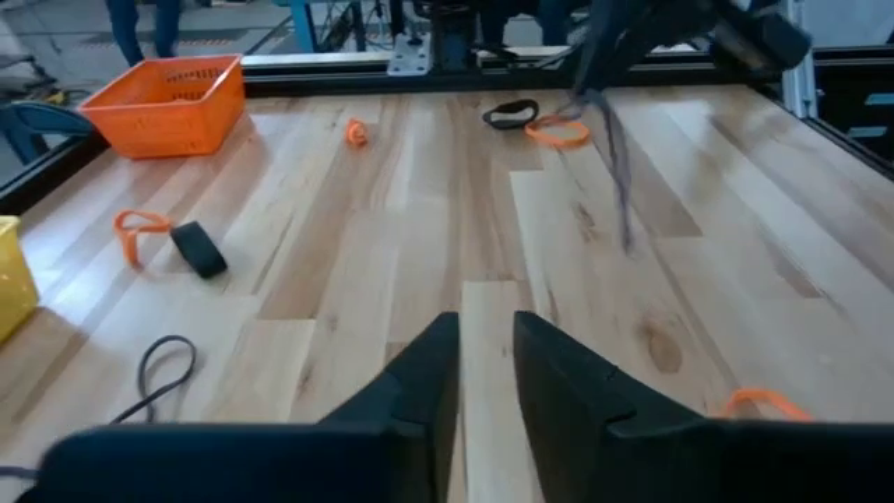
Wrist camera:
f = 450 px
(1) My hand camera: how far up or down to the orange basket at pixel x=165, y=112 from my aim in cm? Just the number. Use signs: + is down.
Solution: -3.8
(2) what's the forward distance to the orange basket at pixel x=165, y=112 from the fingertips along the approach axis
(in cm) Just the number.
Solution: 32.7
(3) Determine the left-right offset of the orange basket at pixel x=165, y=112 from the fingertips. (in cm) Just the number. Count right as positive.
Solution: -26.9
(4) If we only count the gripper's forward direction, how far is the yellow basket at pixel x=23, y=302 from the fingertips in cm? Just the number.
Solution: 15.0
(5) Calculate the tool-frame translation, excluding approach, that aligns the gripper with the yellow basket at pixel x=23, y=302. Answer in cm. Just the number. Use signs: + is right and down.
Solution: -27.2, 6.5
